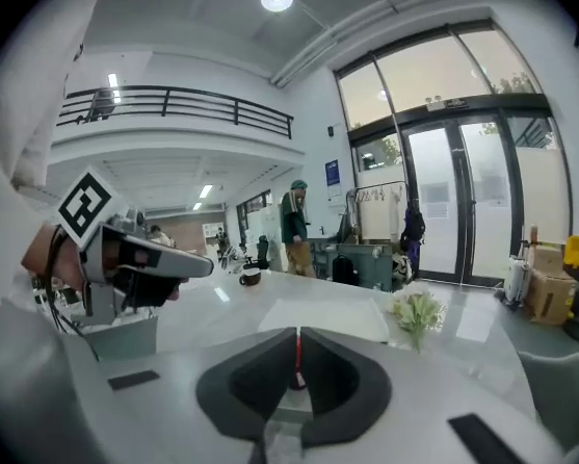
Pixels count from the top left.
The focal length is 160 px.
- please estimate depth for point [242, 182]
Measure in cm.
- Point [242, 182] sits about 495.5 centimetres away.
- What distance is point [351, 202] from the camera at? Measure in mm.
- I'd estimate 2601 millimetres.
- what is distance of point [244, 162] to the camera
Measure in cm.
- 354.9 centimetres or so.
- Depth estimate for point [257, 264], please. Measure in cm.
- Around 375.0 centimetres.
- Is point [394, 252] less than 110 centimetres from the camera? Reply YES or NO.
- NO.
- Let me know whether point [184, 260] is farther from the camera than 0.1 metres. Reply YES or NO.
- YES.
